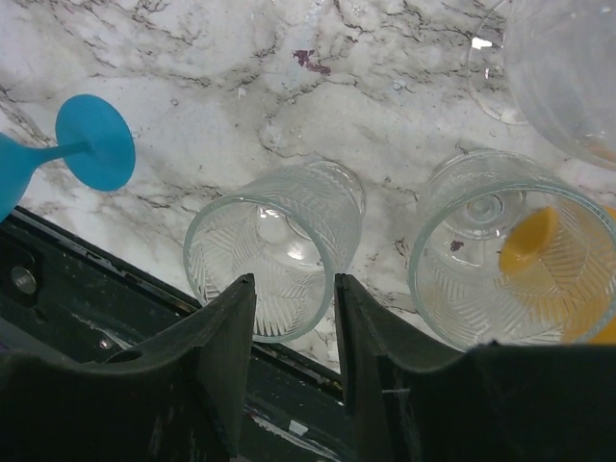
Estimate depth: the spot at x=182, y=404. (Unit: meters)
0.068
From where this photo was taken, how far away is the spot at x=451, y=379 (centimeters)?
3.9
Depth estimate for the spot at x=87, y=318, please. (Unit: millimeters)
371
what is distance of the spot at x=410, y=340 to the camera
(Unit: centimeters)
8.3
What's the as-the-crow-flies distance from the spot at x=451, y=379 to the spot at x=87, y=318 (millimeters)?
414
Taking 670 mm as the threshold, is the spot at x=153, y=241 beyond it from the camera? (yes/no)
No
